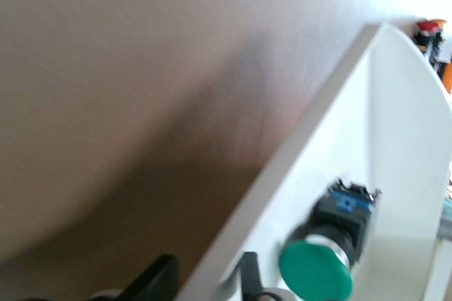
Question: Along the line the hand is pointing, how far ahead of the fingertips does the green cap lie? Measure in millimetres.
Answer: 11 mm

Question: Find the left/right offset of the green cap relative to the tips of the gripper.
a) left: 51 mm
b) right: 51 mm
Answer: b

